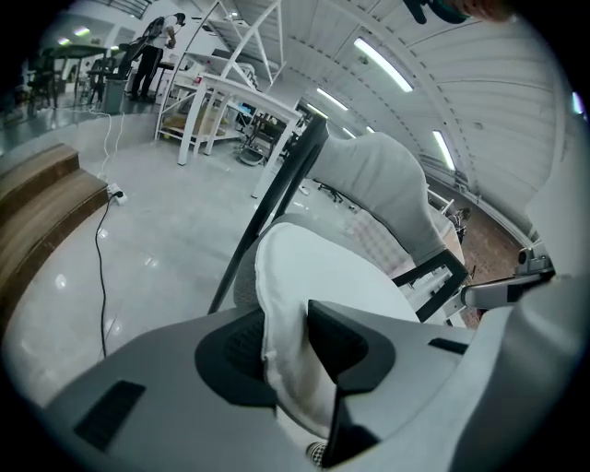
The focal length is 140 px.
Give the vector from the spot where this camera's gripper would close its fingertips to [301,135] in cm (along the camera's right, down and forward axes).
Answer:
(0.5, -19.4, 6.9)

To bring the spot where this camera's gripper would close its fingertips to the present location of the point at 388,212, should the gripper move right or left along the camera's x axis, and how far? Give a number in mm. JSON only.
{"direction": "right", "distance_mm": 336}

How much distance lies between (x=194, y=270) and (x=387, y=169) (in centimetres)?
85.4

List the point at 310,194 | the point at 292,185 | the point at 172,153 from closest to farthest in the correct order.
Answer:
the point at 292,185
the point at 172,153
the point at 310,194

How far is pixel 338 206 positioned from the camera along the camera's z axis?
285.7 cm

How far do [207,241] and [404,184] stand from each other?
897 mm

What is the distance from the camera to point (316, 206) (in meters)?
2.029

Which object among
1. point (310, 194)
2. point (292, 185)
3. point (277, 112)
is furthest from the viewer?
point (310, 194)

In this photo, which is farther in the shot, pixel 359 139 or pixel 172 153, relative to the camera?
pixel 172 153

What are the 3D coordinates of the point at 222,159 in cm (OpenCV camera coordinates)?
(-86.5, -89.5, 149.6)

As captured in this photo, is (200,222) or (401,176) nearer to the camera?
(401,176)

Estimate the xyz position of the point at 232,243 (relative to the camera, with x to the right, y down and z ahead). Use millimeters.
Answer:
(-333, 62, 734)

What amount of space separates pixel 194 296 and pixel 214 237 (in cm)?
33.5

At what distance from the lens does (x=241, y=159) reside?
171.8 cm

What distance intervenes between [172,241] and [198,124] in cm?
137.2

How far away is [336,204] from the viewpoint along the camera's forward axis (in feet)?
9.601

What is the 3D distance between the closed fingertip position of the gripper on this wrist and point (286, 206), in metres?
0.298

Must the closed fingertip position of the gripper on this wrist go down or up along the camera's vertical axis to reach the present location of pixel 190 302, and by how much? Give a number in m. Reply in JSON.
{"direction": "down", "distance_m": 0.209}

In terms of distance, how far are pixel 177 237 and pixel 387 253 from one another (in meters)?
1.242

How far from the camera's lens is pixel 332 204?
8.864 ft

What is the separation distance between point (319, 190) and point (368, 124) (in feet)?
14.789

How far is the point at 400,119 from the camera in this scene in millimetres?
2760

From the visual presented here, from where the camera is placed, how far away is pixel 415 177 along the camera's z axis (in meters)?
0.390

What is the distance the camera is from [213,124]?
119.7cm

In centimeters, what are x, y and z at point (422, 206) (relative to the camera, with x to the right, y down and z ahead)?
(45.6, -9.1, 38.4)

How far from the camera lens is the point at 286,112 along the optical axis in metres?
0.804

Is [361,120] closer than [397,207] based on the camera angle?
No
